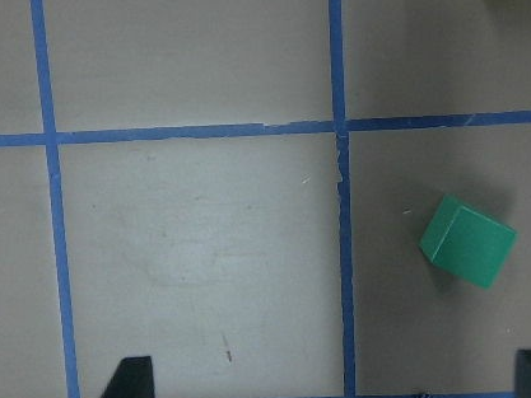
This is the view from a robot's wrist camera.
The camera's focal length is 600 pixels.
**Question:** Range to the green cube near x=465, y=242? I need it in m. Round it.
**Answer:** 0.44 m

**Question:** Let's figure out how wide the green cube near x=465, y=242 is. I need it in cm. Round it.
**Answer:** 6 cm

